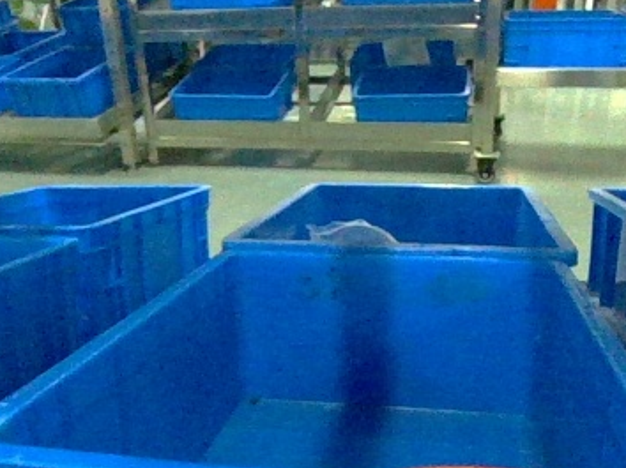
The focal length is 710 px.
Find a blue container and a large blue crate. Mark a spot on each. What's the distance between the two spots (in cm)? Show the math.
Blue container: pixel (338, 329), depth: about 69.6 cm
Large blue crate: pixel (464, 221), depth: about 108.3 cm
Offset in the image plane: about 25.9 cm
Depth offset = 108.3 - 69.6 = 38.7 cm
Straight-line distance = sqrt(offset in the image plane^2 + depth offset^2) = sqrt(25.9^2 + 38.7^2) = 46.6 cm
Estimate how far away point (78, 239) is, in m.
0.776
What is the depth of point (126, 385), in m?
0.460
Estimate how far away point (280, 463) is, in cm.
62.3
